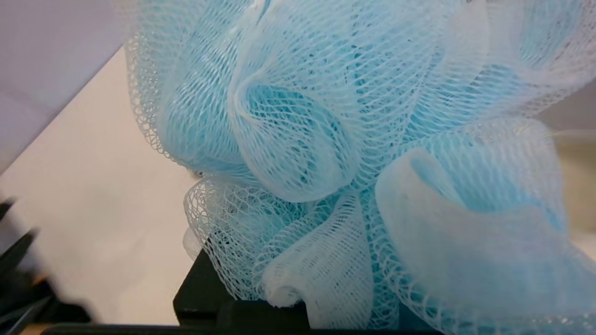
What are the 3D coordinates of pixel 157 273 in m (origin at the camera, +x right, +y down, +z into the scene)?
(-0.214, 0.153, 0.451)

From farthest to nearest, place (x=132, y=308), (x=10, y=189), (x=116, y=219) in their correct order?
(x=10, y=189) → (x=116, y=219) → (x=132, y=308)

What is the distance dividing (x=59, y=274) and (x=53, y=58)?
1.494 feet

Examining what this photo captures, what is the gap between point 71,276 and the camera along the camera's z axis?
479 millimetres

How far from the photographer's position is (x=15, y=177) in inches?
24.24

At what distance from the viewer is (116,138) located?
607 millimetres

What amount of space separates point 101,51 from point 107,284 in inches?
21.66

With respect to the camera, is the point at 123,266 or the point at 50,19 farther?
the point at 50,19

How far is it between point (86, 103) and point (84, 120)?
53 millimetres

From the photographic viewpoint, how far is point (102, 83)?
70.6 centimetres

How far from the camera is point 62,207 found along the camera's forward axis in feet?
1.810

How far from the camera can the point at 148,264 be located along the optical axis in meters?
0.462

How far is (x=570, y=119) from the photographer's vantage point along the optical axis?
0.368 metres

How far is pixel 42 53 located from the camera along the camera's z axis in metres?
0.622

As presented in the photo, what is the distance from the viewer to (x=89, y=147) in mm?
611

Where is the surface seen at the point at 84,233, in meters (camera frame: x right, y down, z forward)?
(-0.367, 0.106, 0.513)

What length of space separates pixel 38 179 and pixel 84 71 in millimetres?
270

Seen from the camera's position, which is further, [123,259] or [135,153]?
[135,153]

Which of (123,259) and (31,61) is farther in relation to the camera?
(31,61)

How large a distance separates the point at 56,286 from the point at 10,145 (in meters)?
0.377

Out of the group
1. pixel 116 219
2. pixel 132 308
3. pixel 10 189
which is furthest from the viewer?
pixel 10 189

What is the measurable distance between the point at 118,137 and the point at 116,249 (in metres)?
0.241

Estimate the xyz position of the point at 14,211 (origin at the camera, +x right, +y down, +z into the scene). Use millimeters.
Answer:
(-545, 77, 574)
